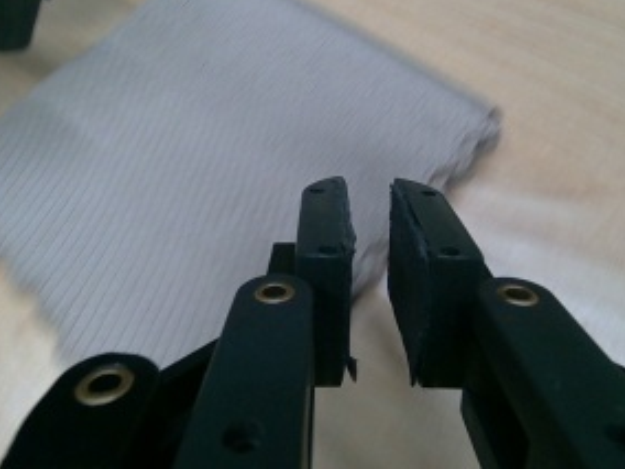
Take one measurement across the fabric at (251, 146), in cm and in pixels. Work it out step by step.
True size: about 13.3 cm
Edges: (41, 309), (379, 47)
Apparent size = sqrt((379 - 41)^2 + (309 - 47)^2) = 428 px
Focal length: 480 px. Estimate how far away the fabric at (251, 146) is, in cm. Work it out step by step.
Distance from the camera = focal length * true size / apparent size = 480 * 13.3 / 428 = 14.9 cm
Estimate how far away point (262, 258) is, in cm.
13.0
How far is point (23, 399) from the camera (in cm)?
11.8
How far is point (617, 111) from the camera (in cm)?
14.8
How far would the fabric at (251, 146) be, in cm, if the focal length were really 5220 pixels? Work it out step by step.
Distance from the camera = focal length * true size / apparent size = 5220 * 13.3 / 428 = 162.2 cm
